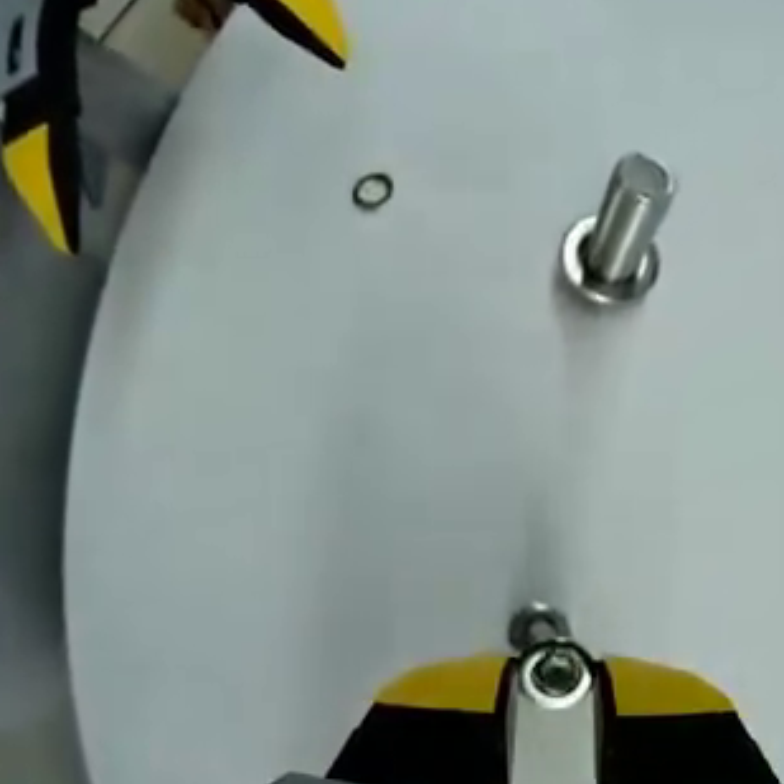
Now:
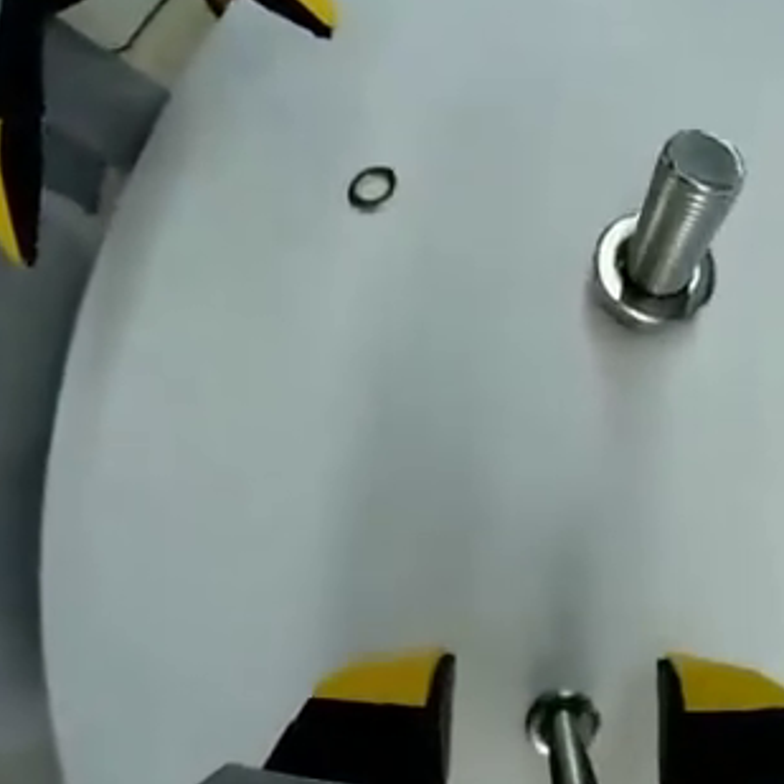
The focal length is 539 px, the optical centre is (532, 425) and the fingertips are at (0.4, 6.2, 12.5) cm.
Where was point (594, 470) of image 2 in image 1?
[555, 427]
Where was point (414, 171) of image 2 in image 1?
[407, 176]
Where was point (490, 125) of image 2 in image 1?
[472, 136]
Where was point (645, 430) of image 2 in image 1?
[601, 391]
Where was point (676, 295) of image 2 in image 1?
[626, 280]
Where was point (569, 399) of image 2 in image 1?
[539, 366]
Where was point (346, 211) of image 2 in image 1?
[349, 212]
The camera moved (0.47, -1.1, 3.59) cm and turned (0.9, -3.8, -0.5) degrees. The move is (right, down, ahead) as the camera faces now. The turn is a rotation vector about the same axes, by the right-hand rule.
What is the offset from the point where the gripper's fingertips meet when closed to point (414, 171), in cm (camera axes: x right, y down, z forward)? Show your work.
Same point in image 1: (407, 176)
Lens distortion: too large to triangulate
Depth by eye ≈ 17.6 cm
Right of the camera ≈ -4.2 cm
Down from the camera ≈ -9.2 cm
From the fingertips = (right, down, depth) - fingertips = (-4.2, -9.2, 17.6) - (0.4, 6.2, 12.5) = (-4.6, -15.4, 5.1) cm
Between the fingers? no
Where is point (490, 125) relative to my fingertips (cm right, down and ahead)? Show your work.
Same point in image 1: (472, 136)
Lens distortion: large, but it has little effect on this depth
Corrected for the turn = (472, 136) rotated by (-0.9, 3.8, 0.5) degrees = (511, 148)
Shift in y = 148 - 125 = 23 px
Pixels from centre = 148 - 425 = -277 px
Depth = (focal length * move down - pixels from centre * move ahead) / shift = (539 * (-1.1) - (-277) * 3.59) / 23 = (-592.9 - (-994.43)) / 23 = 401.53 / 23 = 17.5 cm
Right of the camera ≈ -1.5 cm
Down from the camera ≈ -11.0 cm
From the fingertips = (right, down, depth) - fingertips = (-1.5, -11.0, 17.5) - (0.4, 6.2, 12.5) = (-1.9, -17.2, 5.0) cm
Between the fingers? no
